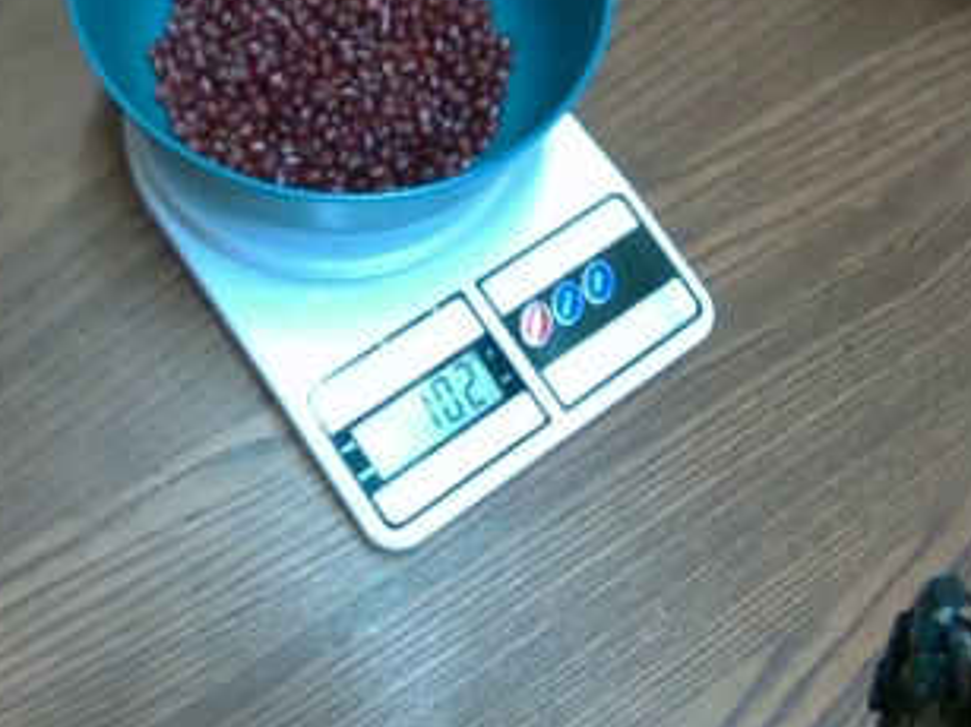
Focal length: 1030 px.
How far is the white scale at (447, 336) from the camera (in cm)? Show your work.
True span ≈ 15.0 cm
Opposite edges: (247, 351), (581, 128)
Apparent span = sqrt((581 - 247)^2 + (351 - 128)^2) = 402 px
Distance = focal length * true span / apparent span = 1030 * 15.0 / 402 = 38.4 cm
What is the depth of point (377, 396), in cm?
34.7
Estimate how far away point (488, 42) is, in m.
0.364
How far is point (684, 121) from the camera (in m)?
0.422
